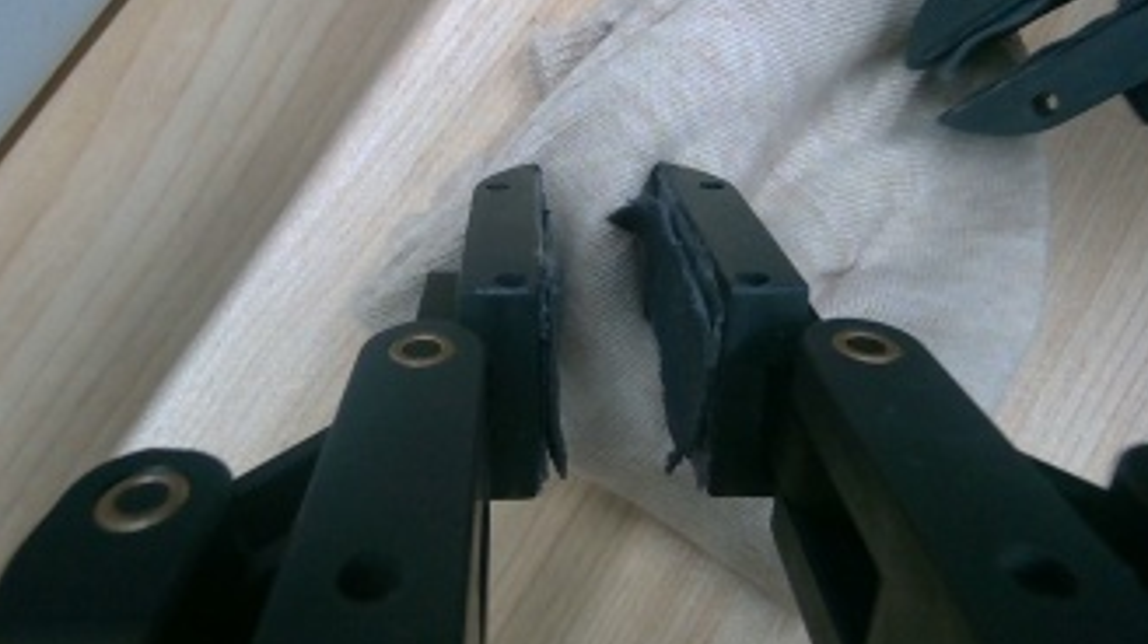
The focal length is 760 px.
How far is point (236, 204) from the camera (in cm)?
12.5
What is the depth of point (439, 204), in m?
0.12
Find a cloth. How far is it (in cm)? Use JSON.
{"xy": [729, 75], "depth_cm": 9.4}
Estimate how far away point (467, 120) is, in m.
0.13
